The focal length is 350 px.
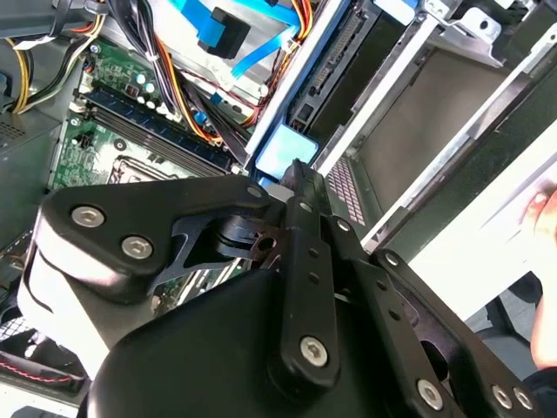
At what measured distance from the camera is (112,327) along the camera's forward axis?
2.61 inches

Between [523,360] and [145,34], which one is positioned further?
[523,360]

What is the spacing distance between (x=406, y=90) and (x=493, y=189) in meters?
0.155

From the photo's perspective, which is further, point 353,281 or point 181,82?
point 181,82

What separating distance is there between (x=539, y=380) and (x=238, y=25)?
62.3 cm

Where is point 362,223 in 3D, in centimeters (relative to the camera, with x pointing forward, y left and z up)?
(22.0, -5.4, -1.1)

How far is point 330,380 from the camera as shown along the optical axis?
0.202 ft

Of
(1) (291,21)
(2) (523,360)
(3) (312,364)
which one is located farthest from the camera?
(2) (523,360)

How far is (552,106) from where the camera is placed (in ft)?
0.459

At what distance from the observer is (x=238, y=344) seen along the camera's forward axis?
2.65 inches

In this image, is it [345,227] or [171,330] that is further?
[345,227]

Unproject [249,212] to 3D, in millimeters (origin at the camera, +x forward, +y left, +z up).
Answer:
(110, 9, -2)

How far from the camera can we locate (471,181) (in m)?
0.159

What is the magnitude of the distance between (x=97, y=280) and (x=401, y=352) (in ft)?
0.216

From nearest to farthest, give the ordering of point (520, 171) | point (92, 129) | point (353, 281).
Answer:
point (353, 281)
point (92, 129)
point (520, 171)

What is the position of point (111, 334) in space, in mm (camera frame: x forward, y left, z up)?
(65, 31, -24)

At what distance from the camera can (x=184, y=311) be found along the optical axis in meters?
0.069

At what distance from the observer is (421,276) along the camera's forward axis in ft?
1.377

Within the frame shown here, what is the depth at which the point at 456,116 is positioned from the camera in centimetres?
19.8

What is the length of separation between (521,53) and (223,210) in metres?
0.134

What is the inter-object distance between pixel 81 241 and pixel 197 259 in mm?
46

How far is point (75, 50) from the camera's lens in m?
0.280

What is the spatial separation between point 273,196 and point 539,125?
4.62 inches
